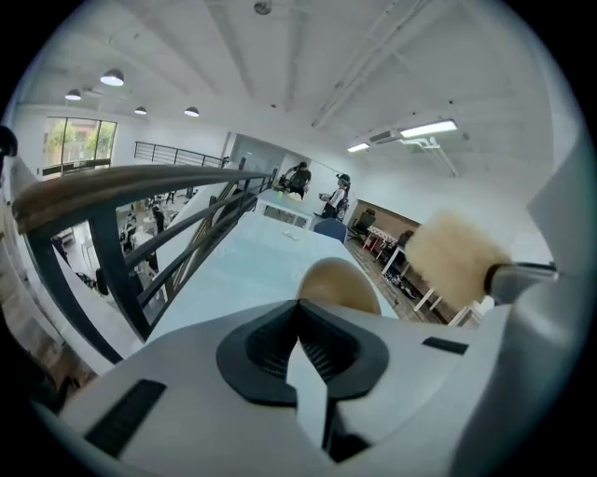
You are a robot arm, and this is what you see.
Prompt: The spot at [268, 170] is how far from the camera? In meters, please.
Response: approximately 5.581 m

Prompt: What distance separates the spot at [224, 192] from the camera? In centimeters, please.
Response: approximately 424.0 cm

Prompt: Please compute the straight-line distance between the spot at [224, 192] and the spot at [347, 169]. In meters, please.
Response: approximately 4.793 m

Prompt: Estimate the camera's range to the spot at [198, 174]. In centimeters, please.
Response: approximately 45.1 cm

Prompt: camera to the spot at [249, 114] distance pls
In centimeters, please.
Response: approximately 410.2 cm

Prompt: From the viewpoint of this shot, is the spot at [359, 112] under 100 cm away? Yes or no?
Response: no

